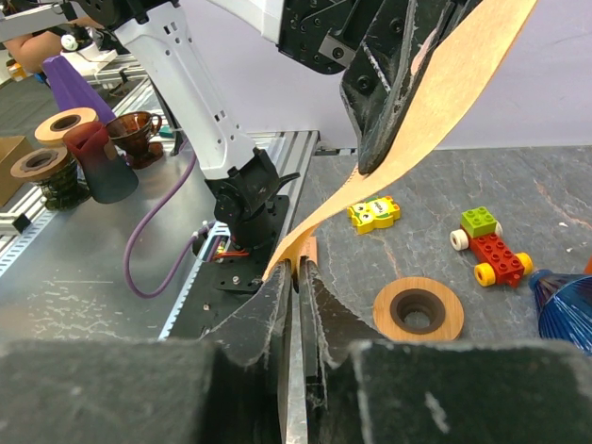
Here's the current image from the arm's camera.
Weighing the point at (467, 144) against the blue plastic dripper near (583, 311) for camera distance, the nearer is the blue plastic dripper near (583, 311).
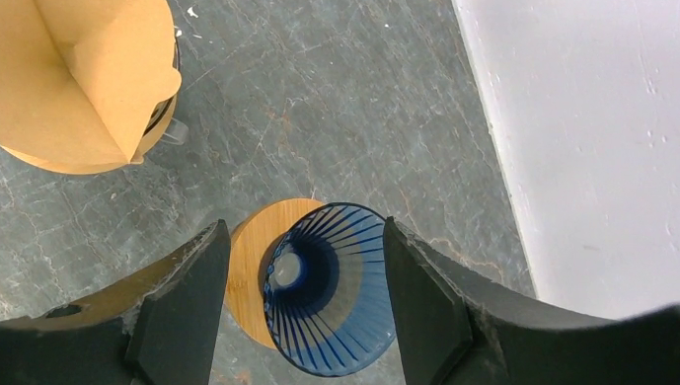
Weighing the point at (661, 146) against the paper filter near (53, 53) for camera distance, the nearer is the paper filter near (53, 53).
